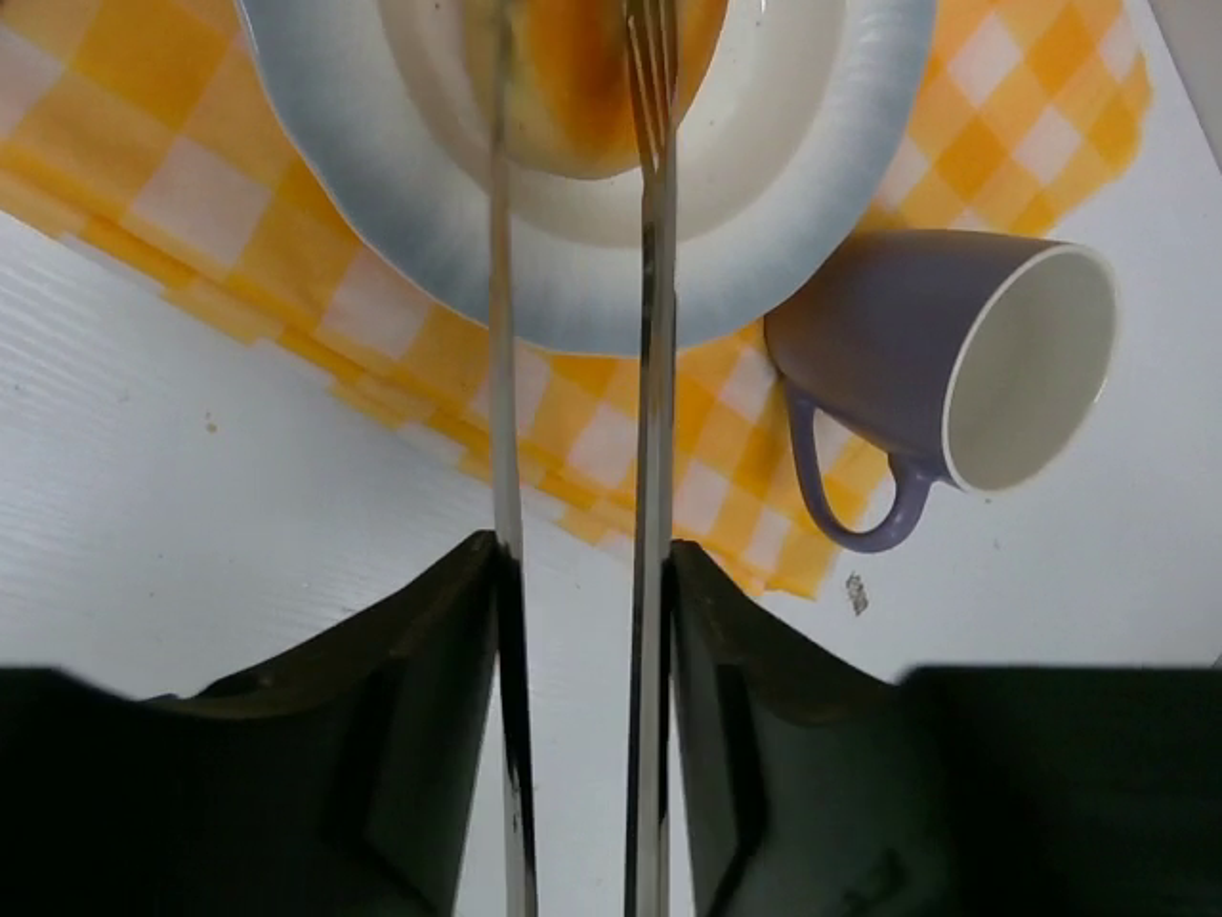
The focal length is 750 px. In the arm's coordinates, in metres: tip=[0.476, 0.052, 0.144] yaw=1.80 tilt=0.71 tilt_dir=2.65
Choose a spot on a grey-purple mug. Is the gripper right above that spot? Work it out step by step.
Grey-purple mug: pixel (957, 348)
Where the gripper would land: (428, 410)
Gap right in the picture ~ 0.130 m
Gap up in the picture ~ 0.024 m
Picture right, in the arm's axes = (cos(yaw), sin(yaw)) = (cos(1.80), sin(1.80)) = (-0.227, 0.974)
Picture up, in the arm's axes = (-sin(yaw), cos(yaw)) = (-0.974, -0.227)
Move = gap right * picture right + gap up * picture up = 0.130 * (-0.227, 0.974) + 0.024 * (-0.974, -0.227) = (-0.053, 0.121) m
Goal = tip + move = (0.476, 0.052) + (-0.053, 0.121) = (0.423, 0.173) m
Length of the move = sqrt((-0.053)**2 + 0.121**2) = 0.132 m
Lined up (within 0.02 m)? 0.132 >= 0.02, so no
